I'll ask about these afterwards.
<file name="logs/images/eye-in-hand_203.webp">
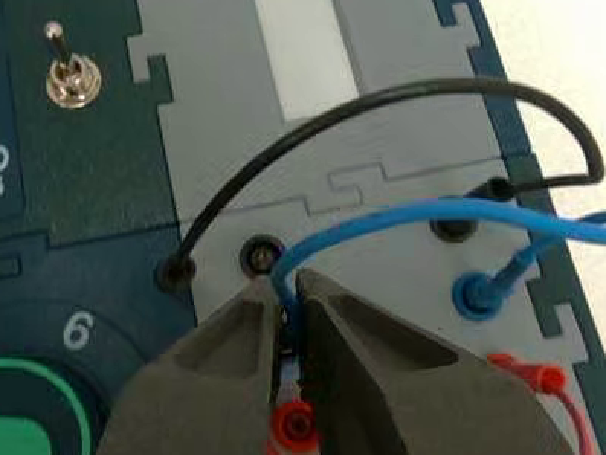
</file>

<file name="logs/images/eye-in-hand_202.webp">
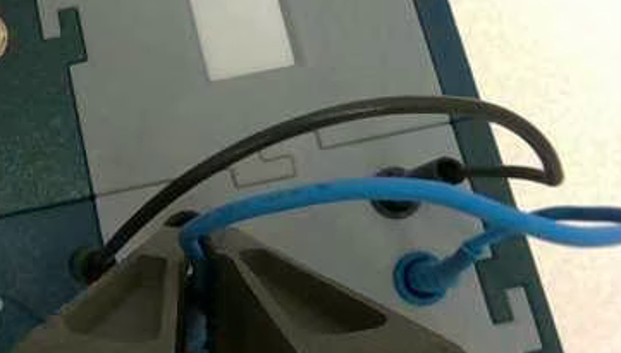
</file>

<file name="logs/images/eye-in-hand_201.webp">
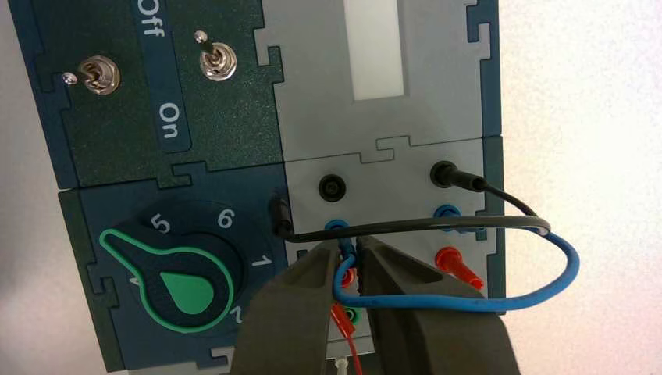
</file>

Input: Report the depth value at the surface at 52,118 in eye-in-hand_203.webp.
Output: Roughly 186 millimetres.
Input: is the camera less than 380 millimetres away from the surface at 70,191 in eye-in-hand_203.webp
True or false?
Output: True.
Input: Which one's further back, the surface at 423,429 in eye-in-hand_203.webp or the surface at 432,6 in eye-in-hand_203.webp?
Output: The surface at 432,6 in eye-in-hand_203.webp.
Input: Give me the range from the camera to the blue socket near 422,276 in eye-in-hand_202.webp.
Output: Roughly 191 millimetres.
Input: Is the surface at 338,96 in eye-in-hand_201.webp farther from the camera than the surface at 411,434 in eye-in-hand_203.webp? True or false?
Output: True.
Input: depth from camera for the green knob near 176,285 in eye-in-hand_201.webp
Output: Roughly 146 millimetres.
